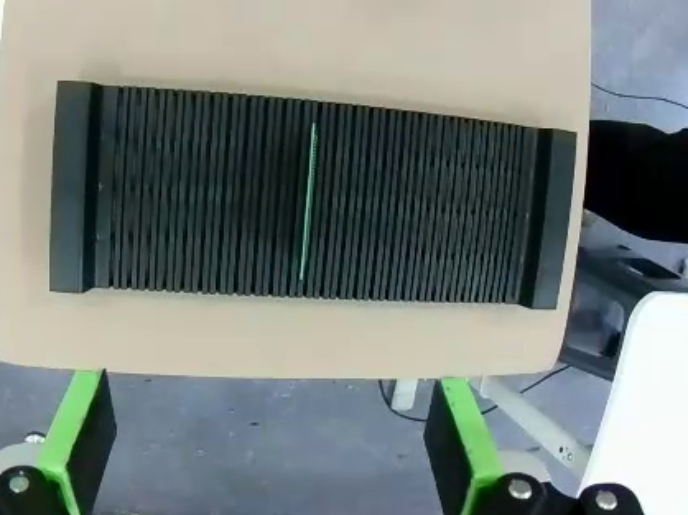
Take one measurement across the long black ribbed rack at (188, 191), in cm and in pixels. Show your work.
Actual size ≈ 17.5 cm
Edges: (306, 297), (316, 103)
Apparent size = √((316 − 306)² + (297 − 103)²) = 194 px
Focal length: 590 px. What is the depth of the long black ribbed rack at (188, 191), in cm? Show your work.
Depth = focal length × actual size / apparent size = 590 × 17.5 / 194 = 53.2 cm
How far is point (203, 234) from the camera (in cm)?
51.5
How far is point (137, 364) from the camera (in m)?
0.543
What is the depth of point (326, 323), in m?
0.561
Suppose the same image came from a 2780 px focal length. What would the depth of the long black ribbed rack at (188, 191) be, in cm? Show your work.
Depth = focal length × actual size / apparent size = 2780 × 17.5 / 194 = 250.8 cm
